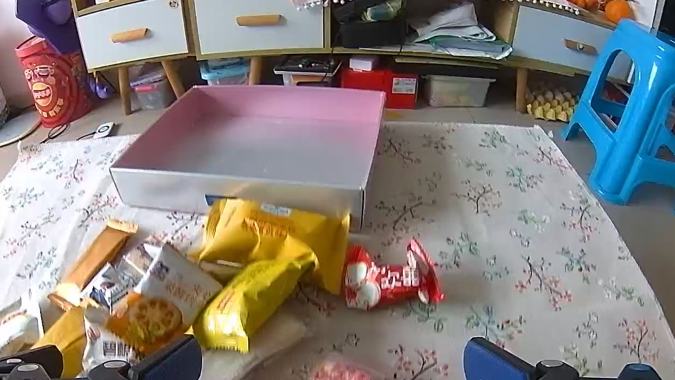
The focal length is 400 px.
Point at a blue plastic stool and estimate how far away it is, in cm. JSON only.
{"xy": [650, 109], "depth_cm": 70.5}
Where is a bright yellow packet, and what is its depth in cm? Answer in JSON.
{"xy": [255, 294], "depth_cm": 23.4}
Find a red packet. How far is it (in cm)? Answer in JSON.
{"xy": [390, 278], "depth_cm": 27.0}
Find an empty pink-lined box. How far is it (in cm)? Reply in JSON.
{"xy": [255, 137], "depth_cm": 44.5}
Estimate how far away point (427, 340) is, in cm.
26.6
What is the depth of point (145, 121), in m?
1.12
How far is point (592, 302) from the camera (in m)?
0.28
